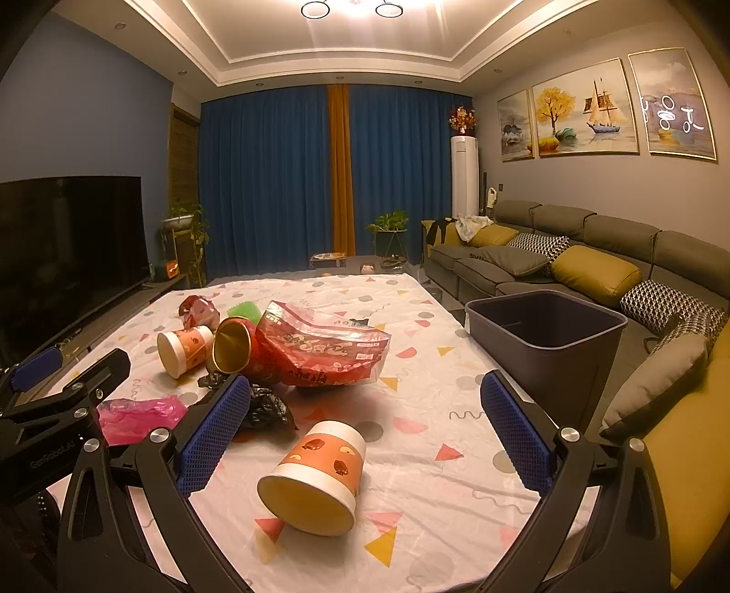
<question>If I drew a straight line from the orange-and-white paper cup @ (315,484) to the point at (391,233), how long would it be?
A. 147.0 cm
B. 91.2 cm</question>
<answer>A</answer>
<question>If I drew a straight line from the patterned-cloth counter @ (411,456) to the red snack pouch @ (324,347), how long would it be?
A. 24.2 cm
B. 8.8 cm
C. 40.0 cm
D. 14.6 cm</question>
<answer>D</answer>
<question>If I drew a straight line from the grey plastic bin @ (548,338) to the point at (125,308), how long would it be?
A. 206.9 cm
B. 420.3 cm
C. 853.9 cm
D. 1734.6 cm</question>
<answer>A</answer>
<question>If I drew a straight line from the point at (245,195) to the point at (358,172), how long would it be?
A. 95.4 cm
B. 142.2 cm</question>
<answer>B</answer>
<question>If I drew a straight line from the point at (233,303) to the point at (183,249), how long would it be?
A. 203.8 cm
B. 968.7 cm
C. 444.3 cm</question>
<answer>A</answer>
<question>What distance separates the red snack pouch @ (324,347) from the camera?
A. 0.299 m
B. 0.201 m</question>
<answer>A</answer>
